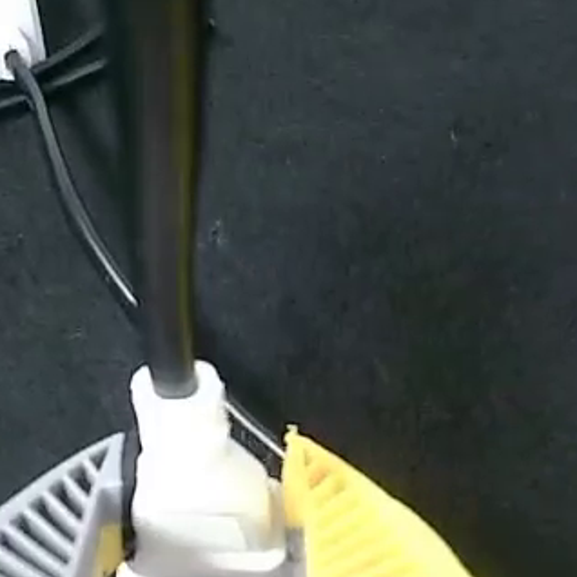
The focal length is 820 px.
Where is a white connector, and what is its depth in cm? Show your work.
Pixel: (205, 508)
Edges: (136, 469), (264, 469)
Size in pixels = 264 - 136 = 128 px
Real size ≈ 1.8 cm
Depth = focal length × real size / size in pixels = 820 × 1.8 / 128 = 11.5 cm
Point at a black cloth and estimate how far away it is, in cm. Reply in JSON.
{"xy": [499, 222], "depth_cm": 17.5}
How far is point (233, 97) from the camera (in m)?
0.201
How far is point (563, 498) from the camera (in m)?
0.147
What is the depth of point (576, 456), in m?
0.151
